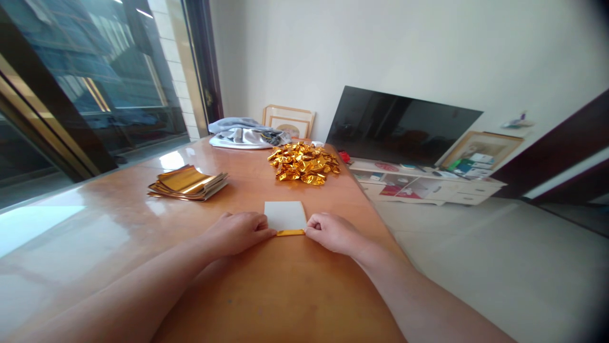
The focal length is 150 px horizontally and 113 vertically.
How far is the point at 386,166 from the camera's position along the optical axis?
1612mm

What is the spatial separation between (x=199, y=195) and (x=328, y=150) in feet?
2.902

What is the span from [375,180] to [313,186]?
1.250 metres

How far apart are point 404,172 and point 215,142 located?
1666mm

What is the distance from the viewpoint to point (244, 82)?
51.06 inches

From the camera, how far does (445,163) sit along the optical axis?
1.796m

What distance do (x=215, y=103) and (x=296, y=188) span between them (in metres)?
1.227

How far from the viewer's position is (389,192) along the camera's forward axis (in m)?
1.718

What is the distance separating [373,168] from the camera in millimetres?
1523

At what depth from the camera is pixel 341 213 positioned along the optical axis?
0.421 meters

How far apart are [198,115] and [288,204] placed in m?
1.355

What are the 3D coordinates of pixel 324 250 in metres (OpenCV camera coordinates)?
(0.037, 0.204, 0.311)

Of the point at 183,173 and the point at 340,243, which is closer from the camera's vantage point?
the point at 340,243

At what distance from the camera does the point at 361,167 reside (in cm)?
150.2

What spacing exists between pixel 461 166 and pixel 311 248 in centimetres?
243.2

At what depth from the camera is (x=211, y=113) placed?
1.202m

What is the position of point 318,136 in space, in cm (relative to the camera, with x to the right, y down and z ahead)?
(12.7, -51.4, 149.5)

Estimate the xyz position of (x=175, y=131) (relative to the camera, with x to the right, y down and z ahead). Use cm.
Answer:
(-127.1, -57.4, 148.2)

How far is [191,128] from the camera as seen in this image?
1.361 meters
